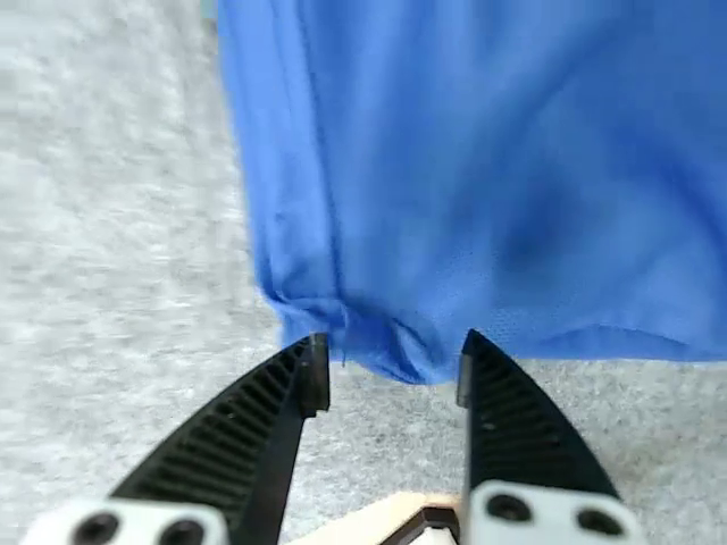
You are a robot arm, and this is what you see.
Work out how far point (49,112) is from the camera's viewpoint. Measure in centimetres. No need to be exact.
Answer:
13 centimetres from the camera.
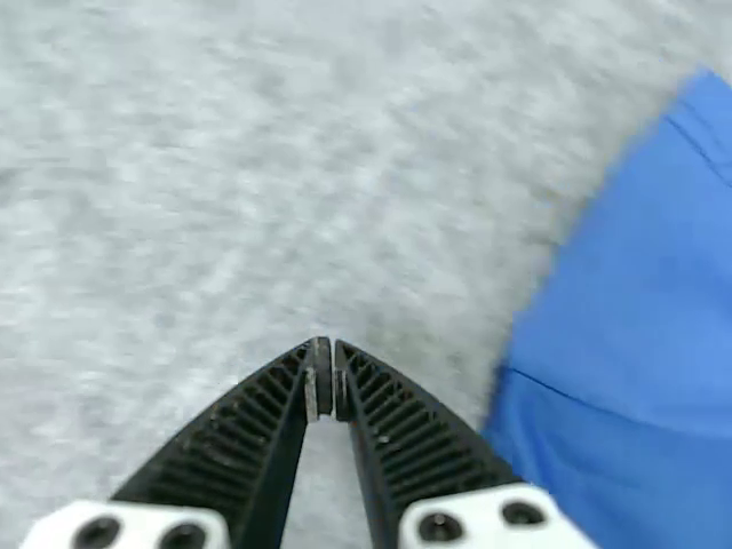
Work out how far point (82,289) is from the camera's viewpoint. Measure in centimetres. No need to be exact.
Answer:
14 centimetres from the camera.
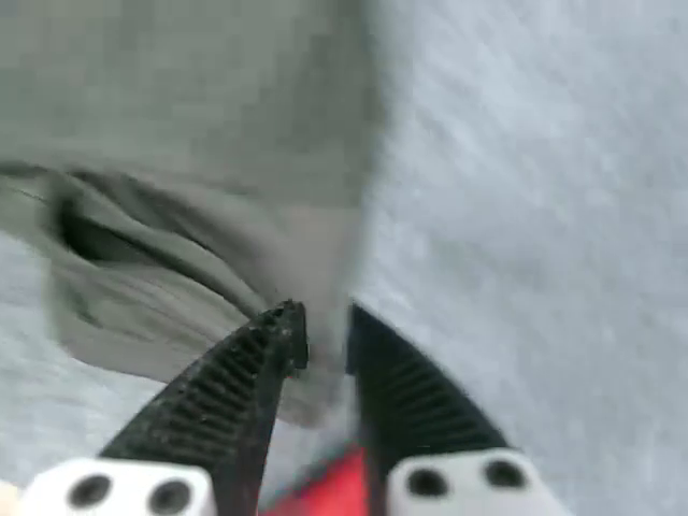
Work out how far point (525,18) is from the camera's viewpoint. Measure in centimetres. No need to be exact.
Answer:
18 centimetres from the camera.
